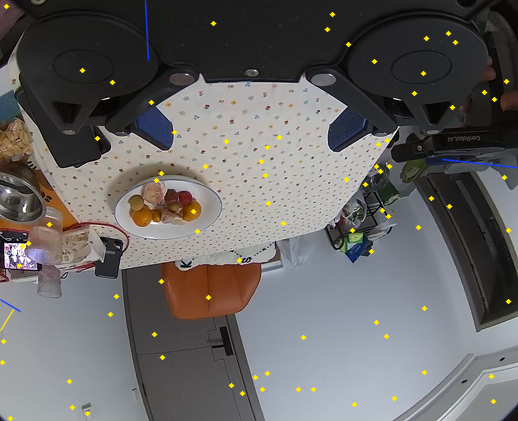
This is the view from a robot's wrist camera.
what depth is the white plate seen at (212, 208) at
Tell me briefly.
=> Depth: 47.1 cm.
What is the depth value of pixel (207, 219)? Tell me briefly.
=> About 49.3 cm from the camera.
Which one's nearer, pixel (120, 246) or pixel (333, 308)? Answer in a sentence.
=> Pixel (120, 246) is closest.
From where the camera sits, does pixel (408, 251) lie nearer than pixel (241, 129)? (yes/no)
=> no
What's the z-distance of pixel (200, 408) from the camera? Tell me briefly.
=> Depth: 130.5 cm.
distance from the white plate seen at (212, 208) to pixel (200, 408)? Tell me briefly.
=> approx 174.3 cm
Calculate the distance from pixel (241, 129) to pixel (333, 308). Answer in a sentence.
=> That's roughly 191.0 cm.
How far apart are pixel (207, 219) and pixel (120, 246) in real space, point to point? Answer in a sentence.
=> It comes to 25.2 cm.
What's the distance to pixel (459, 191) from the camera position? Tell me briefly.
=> Somewhere near 241.2 cm.
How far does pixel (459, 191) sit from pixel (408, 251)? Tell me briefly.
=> Around 138.0 cm.
